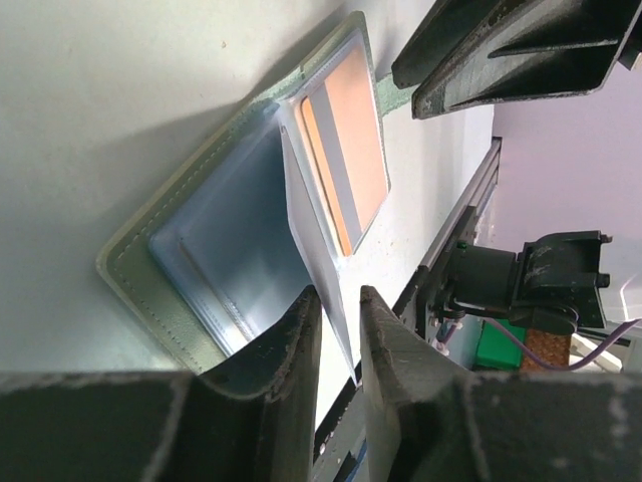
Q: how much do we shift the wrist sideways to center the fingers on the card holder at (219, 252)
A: left: 1.5 inches
